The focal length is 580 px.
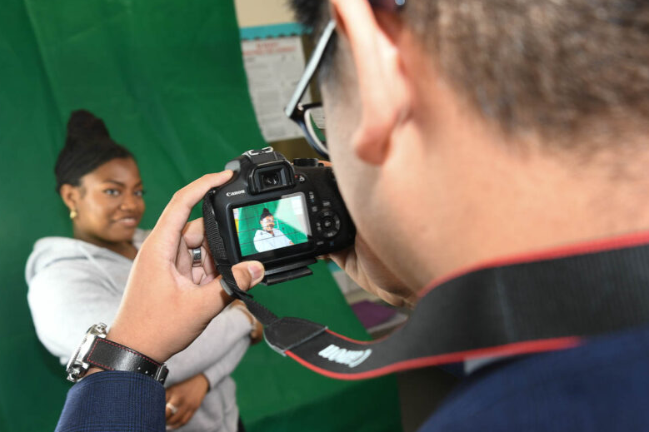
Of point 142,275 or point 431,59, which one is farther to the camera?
point 142,275

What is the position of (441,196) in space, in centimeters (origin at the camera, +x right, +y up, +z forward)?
(7, 1, 35)

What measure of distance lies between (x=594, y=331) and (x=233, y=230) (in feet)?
1.47

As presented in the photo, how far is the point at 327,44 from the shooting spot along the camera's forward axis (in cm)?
40

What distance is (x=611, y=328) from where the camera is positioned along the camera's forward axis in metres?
0.30

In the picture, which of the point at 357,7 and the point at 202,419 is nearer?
the point at 357,7

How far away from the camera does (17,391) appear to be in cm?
136

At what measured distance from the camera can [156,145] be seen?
5.49 feet

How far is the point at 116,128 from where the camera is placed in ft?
5.31

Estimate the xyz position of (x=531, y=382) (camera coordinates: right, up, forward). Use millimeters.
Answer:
(103, -83, 296)

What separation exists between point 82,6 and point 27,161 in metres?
0.46

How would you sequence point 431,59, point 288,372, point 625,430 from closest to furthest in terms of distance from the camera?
point 625,430, point 431,59, point 288,372

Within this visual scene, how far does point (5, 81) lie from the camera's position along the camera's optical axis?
4.81ft

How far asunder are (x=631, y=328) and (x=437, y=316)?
0.10 metres

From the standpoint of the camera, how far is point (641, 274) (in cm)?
29

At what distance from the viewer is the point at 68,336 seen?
108 centimetres

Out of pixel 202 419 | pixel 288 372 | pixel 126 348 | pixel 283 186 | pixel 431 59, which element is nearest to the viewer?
pixel 431 59

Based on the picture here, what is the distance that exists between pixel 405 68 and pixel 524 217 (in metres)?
0.11

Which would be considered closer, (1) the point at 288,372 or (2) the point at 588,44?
(2) the point at 588,44

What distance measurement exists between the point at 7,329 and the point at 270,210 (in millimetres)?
1011

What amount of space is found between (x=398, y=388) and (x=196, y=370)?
31.1 inches

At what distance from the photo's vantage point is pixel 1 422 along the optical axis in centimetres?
132

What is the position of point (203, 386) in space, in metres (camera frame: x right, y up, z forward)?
(-0.25, -0.35, 1.19)
